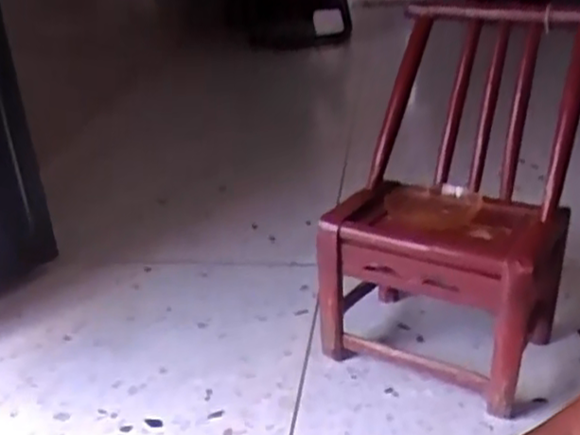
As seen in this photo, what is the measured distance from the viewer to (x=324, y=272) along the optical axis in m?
1.26

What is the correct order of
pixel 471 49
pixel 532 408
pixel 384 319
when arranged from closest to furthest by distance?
pixel 532 408 → pixel 471 49 → pixel 384 319

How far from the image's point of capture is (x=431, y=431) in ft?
3.83

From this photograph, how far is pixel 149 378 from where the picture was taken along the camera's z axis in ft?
4.47

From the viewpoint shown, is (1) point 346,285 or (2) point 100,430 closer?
(2) point 100,430

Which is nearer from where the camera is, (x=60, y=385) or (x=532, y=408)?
(x=532, y=408)

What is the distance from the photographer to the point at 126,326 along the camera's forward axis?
5.014ft

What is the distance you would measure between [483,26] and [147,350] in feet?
3.00

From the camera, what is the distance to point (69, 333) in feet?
4.97

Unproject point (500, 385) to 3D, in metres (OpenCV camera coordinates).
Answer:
(0.346, 0.277, 1.153)

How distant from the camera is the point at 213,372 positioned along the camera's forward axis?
132.0 cm

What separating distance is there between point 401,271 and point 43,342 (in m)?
0.80

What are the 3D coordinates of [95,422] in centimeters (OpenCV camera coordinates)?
(-34.5, 36.2, 125.2)

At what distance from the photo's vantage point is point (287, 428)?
119.3 centimetres

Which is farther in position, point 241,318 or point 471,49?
point 241,318

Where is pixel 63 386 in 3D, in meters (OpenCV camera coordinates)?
(-0.425, 0.318, 1.332)

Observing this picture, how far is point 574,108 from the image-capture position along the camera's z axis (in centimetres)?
122.4

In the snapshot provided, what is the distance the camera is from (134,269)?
170.5 centimetres

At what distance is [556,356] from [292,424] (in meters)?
0.54

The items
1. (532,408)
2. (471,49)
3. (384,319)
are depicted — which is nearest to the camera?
(532,408)

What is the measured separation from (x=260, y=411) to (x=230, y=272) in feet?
1.65

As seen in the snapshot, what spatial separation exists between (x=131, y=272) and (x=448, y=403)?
833mm

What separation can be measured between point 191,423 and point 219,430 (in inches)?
2.55
